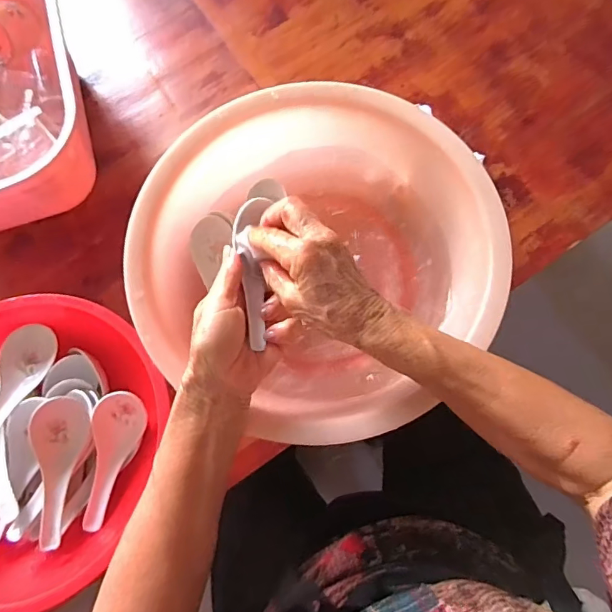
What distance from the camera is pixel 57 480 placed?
40.6 centimetres

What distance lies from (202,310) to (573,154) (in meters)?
0.463

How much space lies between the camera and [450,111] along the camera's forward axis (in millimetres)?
540

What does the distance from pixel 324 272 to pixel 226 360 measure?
95 mm

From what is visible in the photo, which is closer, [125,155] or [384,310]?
[384,310]

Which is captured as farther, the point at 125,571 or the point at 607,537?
the point at 125,571

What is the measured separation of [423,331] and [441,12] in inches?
19.54

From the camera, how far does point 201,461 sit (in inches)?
12.58

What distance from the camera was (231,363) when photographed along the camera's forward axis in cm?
33.1

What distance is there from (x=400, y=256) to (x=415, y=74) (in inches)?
9.89

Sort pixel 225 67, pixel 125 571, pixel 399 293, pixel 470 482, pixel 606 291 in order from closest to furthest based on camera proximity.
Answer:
pixel 125 571, pixel 399 293, pixel 470 482, pixel 225 67, pixel 606 291

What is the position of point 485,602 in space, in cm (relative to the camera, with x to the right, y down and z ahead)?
(11.8, 19.4, 29.9)

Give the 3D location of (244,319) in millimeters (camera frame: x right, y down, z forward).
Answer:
(-48, 10, 357)

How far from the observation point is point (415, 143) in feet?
1.425

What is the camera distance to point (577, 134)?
0.525m

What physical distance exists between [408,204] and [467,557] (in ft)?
1.160

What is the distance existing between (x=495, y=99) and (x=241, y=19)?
0.351 metres

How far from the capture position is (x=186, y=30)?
597 mm

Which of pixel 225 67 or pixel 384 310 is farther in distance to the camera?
pixel 225 67

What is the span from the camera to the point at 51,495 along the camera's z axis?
40.3cm

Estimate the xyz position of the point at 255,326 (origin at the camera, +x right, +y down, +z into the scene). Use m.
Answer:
(-0.040, 0.016, 0.361)

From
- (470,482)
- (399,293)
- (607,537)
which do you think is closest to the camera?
(607,537)

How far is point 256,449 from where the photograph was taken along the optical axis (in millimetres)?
450
